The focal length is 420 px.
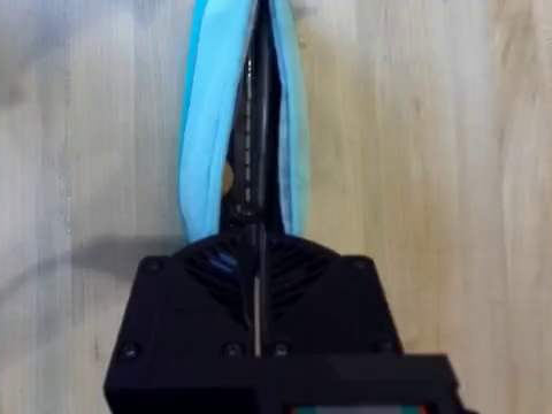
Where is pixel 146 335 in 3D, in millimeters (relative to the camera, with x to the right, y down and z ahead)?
(-40, 40, 129)

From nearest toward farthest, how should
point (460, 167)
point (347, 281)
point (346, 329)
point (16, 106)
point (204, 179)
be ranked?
point (346, 329), point (347, 281), point (204, 179), point (16, 106), point (460, 167)

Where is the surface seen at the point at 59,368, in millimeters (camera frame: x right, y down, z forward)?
(-153, 114, 290)

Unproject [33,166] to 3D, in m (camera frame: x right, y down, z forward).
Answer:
(-0.172, -0.029, 0.290)

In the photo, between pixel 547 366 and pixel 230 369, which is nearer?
pixel 230 369

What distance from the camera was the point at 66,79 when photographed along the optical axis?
0.297 meters

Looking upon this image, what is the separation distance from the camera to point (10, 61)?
0.943 ft

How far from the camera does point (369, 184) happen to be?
1.172ft

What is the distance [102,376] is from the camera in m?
0.297

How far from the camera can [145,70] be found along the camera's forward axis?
31.2 centimetres

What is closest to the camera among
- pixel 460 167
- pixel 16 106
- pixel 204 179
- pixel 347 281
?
pixel 347 281

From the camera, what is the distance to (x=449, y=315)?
372 mm

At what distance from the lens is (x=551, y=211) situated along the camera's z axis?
405 millimetres

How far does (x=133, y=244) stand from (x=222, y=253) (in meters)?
0.155

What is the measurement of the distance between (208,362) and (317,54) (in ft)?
0.966

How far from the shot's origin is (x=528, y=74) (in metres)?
0.405

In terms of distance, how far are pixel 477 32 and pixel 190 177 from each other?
31.5 centimetres

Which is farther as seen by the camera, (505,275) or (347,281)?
(505,275)

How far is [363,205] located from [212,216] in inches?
6.59

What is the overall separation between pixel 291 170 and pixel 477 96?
251mm

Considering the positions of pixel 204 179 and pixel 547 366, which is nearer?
pixel 204 179

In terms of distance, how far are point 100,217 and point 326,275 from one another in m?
0.203

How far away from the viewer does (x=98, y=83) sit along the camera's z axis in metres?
0.302
